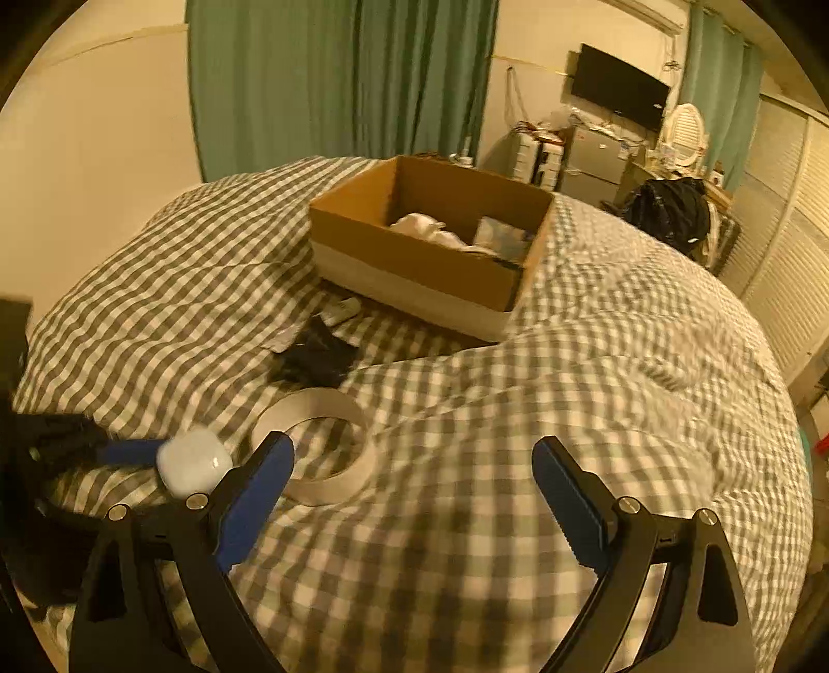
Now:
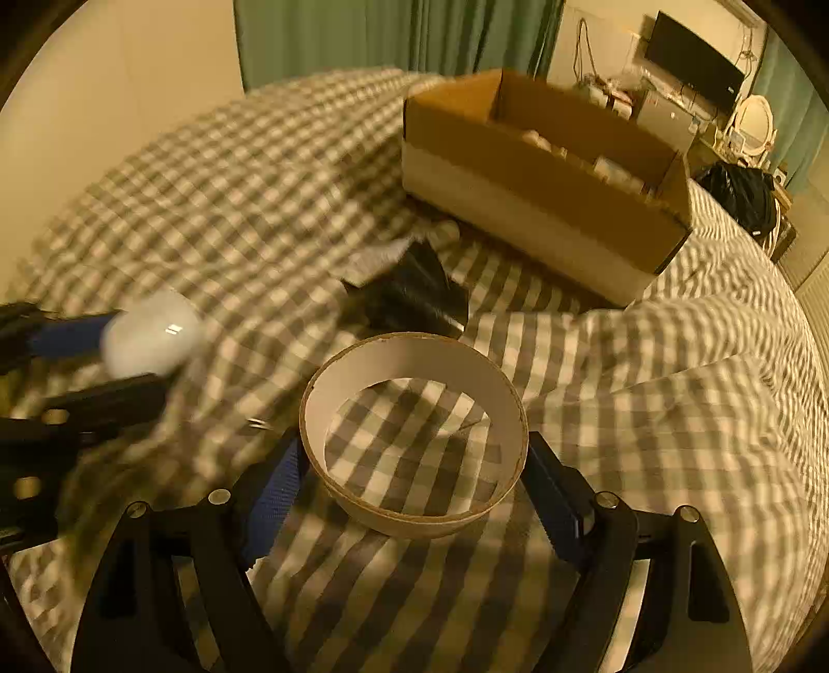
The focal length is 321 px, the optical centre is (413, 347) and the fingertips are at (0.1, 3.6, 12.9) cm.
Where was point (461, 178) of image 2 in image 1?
[356, 265]
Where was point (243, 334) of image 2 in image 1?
[204, 389]
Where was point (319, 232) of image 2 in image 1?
[255, 314]
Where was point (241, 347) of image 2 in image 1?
[202, 398]
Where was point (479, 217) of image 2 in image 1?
[373, 292]
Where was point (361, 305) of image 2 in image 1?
[282, 367]
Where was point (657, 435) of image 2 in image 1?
[479, 431]
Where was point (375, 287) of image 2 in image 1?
[285, 354]
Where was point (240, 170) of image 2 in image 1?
[196, 268]
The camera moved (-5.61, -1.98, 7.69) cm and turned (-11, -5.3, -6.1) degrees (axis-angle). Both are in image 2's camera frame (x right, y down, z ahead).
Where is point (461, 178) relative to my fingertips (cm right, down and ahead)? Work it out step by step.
In image 1: (356, 265)
Lens distortion: too large to triangulate
Estimated depth ≈ 21.3 cm
Right of the camera ≈ 3.5 cm
Down from the camera ≈ -12.6 cm
Offset = (right, down, depth) − fingertips = (3.5, -12.6, 21.3) − (0.1, 3.6, 12.9) = (3.4, -16.2, 8.4) cm
Is that point where the fingertips would close? no
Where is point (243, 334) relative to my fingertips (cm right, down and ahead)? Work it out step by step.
In image 1: (204, 389)
Lens distortion: too large to triangulate
Estimated depth ≈ 14.6 cm
Right of the camera ≈ -8.6 cm
Down from the camera ≈ -0.6 cm
Offset = (right, down, depth) − fingertips = (-8.6, -0.6, 14.6) − (0.1, 3.6, 12.9) = (-8.7, -4.2, 1.7) cm
Is that point where the fingertips would close? no
